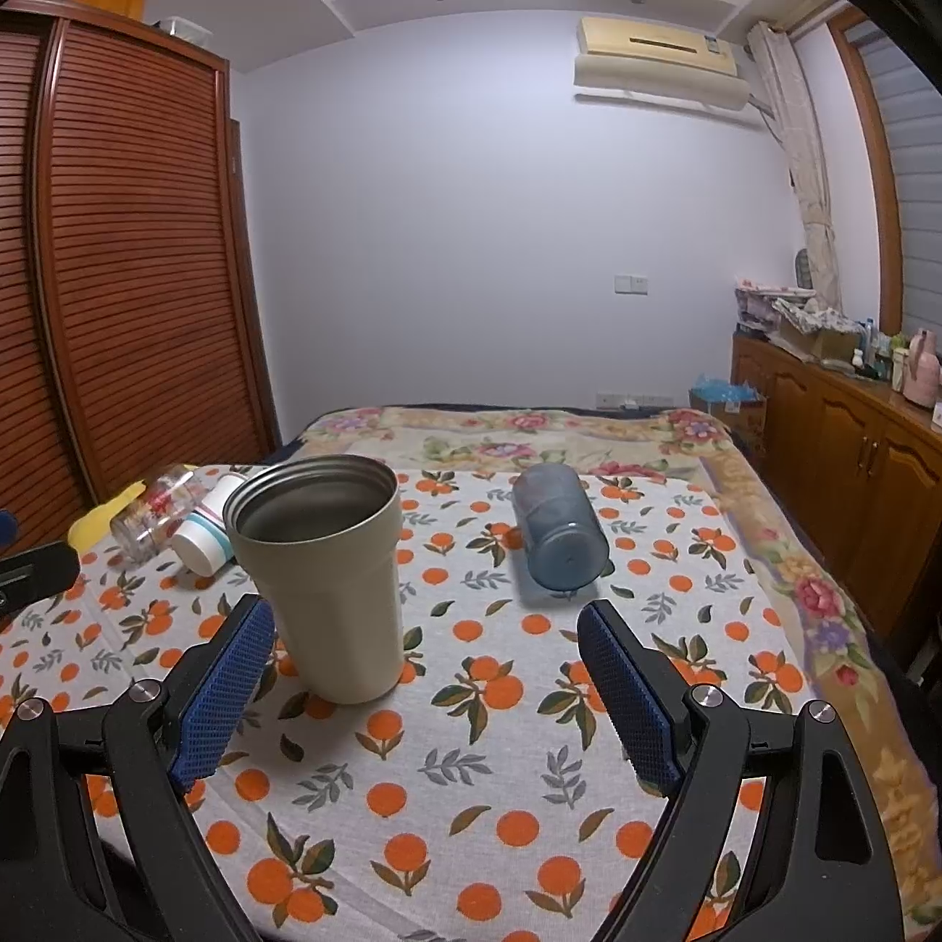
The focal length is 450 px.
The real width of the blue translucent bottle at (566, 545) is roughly 5.8 centimeters.
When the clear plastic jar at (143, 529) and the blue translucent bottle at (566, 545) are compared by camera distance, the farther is the clear plastic jar.
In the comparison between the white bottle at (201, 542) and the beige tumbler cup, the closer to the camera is the beige tumbler cup.
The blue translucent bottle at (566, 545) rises 6.3 centimeters from the bed.
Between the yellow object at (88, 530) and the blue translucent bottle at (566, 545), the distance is 70.1 centimeters.
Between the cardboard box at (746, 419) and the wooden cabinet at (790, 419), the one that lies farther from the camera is the cardboard box.
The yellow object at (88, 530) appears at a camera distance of 56.9 centimeters.
